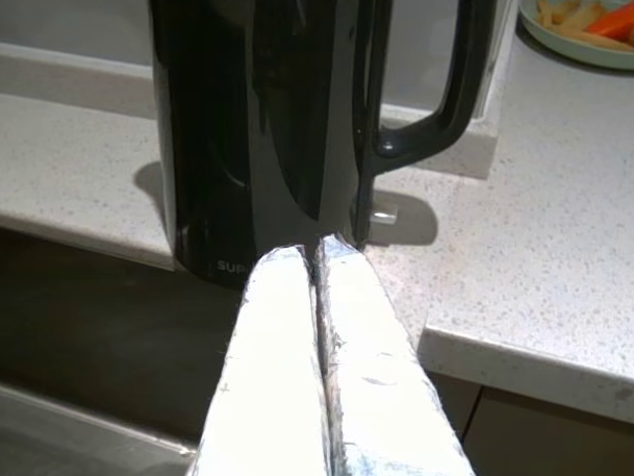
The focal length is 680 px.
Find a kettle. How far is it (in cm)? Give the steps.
Pixel: (257, 97)
Edge pixels: (156, 104), (476, 104)
Size in pixels = 476 − 156 = 320 px
Real size ≈ 18.4 cm
Depth = focal length × real size ÷ size in pixels = 680 × 18.4 ÷ 320 = 39.1 cm
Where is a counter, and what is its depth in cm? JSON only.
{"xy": [623, 231], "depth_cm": 49.6}
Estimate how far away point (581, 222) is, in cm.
50.2
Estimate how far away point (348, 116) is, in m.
0.387
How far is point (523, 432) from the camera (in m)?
0.482
